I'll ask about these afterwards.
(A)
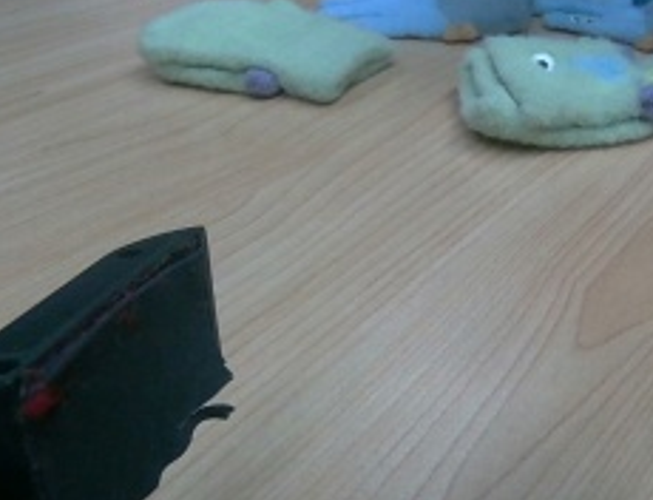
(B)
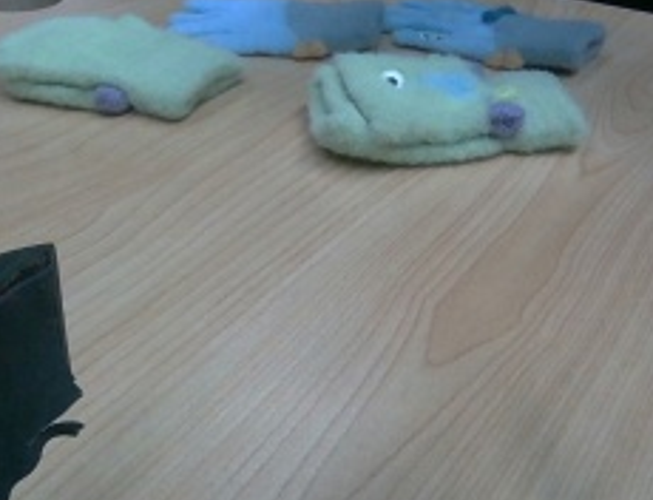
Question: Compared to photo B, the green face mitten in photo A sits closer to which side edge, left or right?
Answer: right

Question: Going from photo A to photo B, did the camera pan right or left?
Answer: right

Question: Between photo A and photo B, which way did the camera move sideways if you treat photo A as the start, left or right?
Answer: right

